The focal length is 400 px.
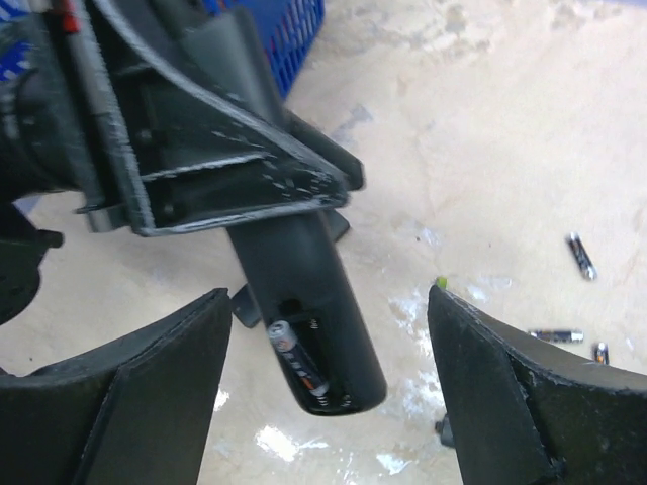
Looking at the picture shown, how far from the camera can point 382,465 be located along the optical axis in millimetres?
341

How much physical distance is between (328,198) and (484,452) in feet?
0.31

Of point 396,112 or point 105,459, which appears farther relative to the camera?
point 396,112

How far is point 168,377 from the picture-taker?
0.305 ft

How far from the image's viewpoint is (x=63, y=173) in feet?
0.58

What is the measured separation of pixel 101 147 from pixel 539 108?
0.43 m

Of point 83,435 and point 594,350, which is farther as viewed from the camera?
point 594,350

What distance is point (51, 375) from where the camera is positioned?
0.07m

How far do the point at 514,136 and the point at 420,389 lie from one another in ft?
0.92

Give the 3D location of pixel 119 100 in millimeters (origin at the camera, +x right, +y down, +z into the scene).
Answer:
(-77, -54, 144)

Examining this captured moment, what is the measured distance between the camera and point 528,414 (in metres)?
0.07

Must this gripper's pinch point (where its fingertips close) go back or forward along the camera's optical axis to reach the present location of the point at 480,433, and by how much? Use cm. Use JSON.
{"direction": "back", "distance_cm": 5.4}

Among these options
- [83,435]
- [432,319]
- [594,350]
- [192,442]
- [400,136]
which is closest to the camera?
[83,435]

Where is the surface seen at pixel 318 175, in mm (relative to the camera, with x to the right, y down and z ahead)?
(-5, -27, 147)

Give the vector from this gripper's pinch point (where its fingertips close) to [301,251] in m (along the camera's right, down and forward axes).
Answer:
(-0.011, -0.017, 0.018)

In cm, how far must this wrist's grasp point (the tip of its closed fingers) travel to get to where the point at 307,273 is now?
2.2

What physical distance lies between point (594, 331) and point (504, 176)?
0.17 meters

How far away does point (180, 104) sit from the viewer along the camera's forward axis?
0.493ft

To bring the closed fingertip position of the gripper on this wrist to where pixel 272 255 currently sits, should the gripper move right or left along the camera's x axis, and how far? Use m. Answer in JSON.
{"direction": "left", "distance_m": 0.024}

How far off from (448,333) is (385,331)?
0.26m

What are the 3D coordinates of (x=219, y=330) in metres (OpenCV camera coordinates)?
(-0.038, 0.028, 0.135)

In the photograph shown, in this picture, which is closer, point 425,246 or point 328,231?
point 328,231

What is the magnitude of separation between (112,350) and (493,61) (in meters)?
0.50

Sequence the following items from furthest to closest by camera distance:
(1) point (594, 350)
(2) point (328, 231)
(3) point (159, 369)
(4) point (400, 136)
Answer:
(4) point (400, 136) → (1) point (594, 350) → (2) point (328, 231) → (3) point (159, 369)

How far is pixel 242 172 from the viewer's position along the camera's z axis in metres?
0.15

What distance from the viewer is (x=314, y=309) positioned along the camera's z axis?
17.0 cm

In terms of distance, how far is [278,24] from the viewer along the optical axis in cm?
42.2
